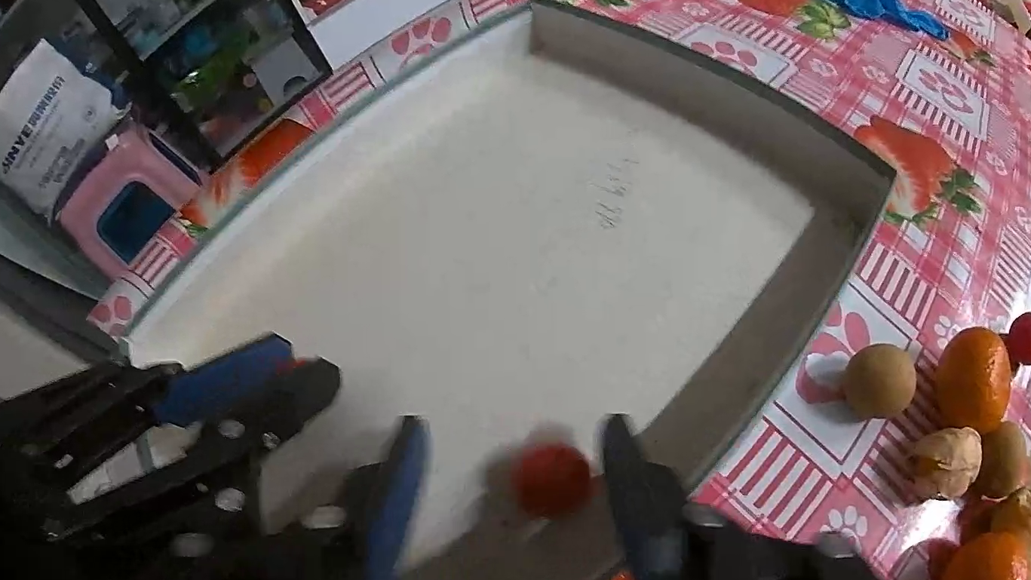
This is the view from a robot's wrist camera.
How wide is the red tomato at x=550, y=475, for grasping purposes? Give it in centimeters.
2.4
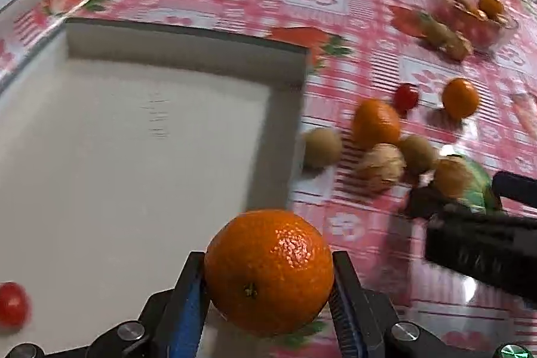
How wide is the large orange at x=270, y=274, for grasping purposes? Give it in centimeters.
3.7
